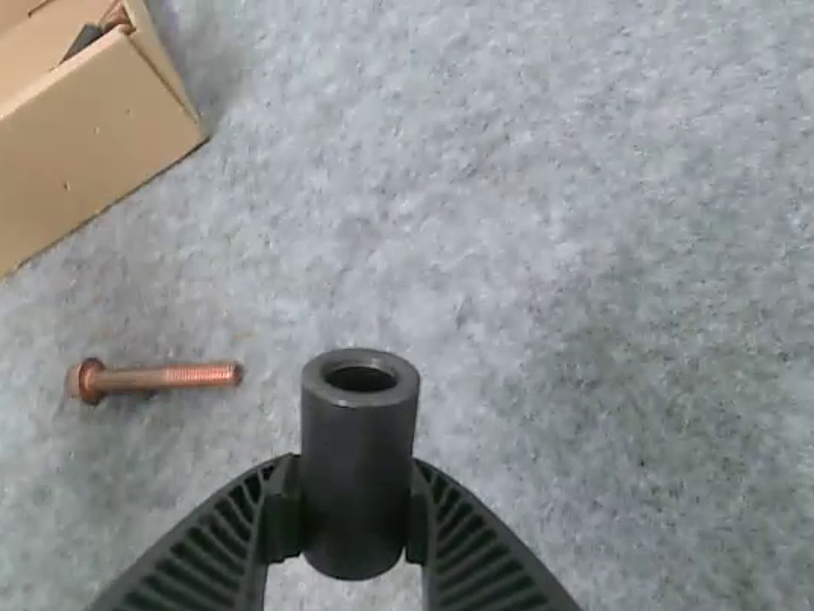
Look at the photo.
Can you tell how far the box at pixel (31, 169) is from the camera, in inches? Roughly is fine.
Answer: It's roughly 12 in from the lens.
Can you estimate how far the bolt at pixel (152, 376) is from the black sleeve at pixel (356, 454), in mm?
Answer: Straight line: 194 mm.
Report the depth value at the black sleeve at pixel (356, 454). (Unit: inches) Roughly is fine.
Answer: 4 in from the camera.
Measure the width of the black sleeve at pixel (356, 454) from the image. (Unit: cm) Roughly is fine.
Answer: 2 cm wide.
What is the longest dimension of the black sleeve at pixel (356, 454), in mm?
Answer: About 42 mm.
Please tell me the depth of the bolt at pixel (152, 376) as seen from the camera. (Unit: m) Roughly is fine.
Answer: About 0.28 m from the camera.
